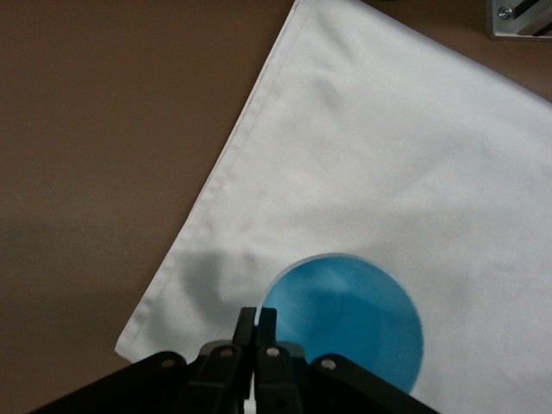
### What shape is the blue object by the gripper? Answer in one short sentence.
It is round.

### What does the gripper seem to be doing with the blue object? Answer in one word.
Grasping

### Tell me the distance from the camera to the spot at pixel (450, 277).
In this image, the depth of the spot at pixel (450, 277) is roughly 0.28 m.

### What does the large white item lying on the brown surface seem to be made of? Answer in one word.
Fabric

